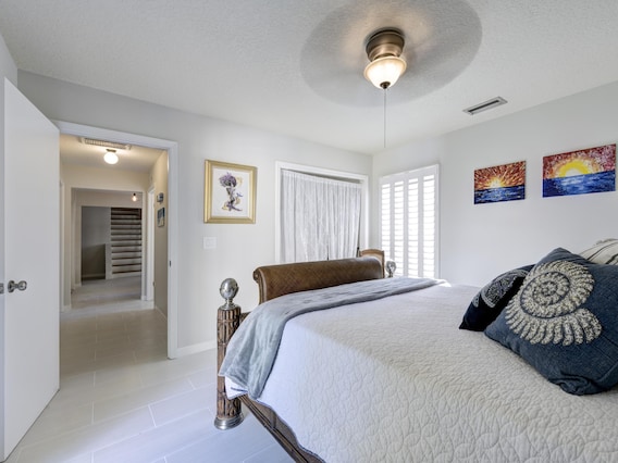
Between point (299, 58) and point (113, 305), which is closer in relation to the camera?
point (299, 58)

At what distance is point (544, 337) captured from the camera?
832 mm

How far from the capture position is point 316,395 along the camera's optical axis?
115 cm

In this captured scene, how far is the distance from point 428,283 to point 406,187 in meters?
2.09

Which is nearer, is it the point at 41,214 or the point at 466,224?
the point at 41,214

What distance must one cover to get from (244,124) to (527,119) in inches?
117

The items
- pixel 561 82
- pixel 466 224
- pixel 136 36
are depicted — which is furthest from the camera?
pixel 466 224

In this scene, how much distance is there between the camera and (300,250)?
12.9 ft

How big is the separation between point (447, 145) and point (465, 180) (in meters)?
0.51

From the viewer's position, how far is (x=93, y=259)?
8.31 meters

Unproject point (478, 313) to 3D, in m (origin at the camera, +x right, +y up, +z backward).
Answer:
(0.71, -0.34, -1.16)

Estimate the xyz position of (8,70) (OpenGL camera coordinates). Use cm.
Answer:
(-206, 111, -207)

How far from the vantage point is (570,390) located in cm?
71

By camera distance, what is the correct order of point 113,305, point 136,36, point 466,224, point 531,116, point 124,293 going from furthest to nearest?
point 124,293, point 113,305, point 466,224, point 531,116, point 136,36

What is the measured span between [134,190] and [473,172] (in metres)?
5.73

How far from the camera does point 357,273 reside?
229 centimetres

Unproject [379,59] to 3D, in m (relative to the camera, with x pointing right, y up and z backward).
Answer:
(0.44, 1.08, -1.77)

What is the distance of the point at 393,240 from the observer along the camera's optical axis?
4133mm

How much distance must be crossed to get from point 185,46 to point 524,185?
3.19 meters

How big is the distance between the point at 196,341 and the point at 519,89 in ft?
12.7

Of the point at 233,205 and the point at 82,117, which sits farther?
the point at 233,205

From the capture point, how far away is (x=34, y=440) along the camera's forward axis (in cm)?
176

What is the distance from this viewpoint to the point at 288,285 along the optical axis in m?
1.94
